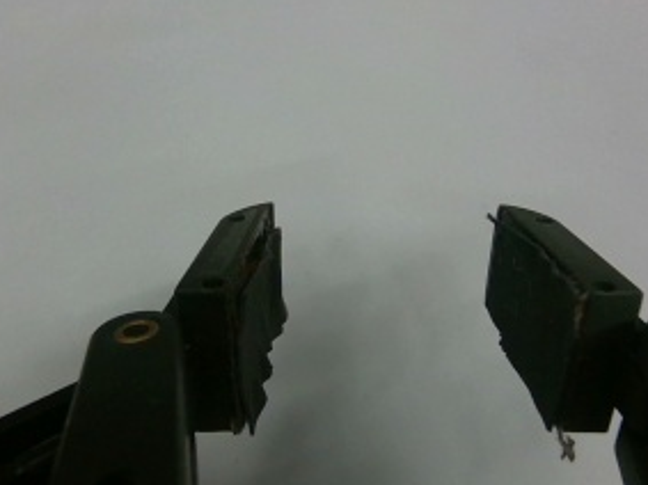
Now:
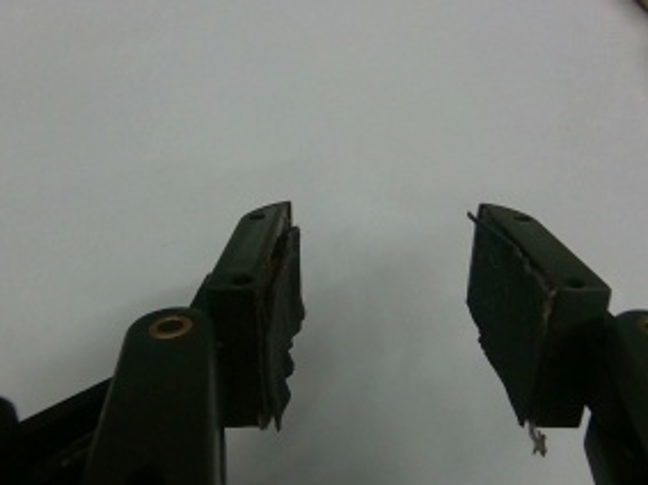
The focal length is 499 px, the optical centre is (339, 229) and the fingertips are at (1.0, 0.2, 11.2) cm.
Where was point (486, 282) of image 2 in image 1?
[507, 285]
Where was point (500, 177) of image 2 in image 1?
[532, 178]
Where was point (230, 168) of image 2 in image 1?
[240, 166]
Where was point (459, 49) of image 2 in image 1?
[498, 51]
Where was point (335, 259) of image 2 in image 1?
[347, 259]
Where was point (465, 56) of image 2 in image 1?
[505, 58]
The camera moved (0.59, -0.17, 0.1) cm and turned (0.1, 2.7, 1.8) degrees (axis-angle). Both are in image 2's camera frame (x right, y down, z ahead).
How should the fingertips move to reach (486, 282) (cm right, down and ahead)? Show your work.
Same point in image 1: (507, 285)
Lens distortion: small
With the camera's turn undone = (507, 285) rotated by (-0.1, -2.7, -1.8) degrees = (483, 280)
Disparity in x = 483 - 486 = -3 px, too small to triangulate
Depth: about 9.8 cm
Right of the camera = (x - centre x) * depth / focal length = (486 - 339) * 9.8 / 499 = 2.9 cm
Down from the camera = (y - centre y) * depth / focal length = (282 - 229) * 9.8 / 499 = 1.0 cm
From the fingertips = (right, down, depth) - fingertips = (2.9, 1.0, 9.8) - (1.0, 0.2, 11.2) = (1.9, 0.8, -1.4) cm
Between the fingers? yes
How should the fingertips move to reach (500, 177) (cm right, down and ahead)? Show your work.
Same point in image 1: (532, 178)
Lens distortion: small
With the camera's turn undone = (532, 178) rotated by (-0.1, -2.7, -1.8) degrees = (504, 174)
Disparity in x = 504 - 500 = 4 px, too small to triangulate
Depth: about 19.0 cm
Right of the camera = (x - centre x) * depth / focal length = (500 - 339) * 19.0 / 499 = 6.1 cm
Down from the camera = (y - centre y) * depth / focal length = (177 - 229) * 19.0 / 499 = -2.0 cm
From the fingertips = (right, down, depth) - fingertips = (6.1, -2.0, 19.0) - (1.0, 0.2, 11.2) = (5.1, -2.2, 7.8) cm
Between the fingers? no
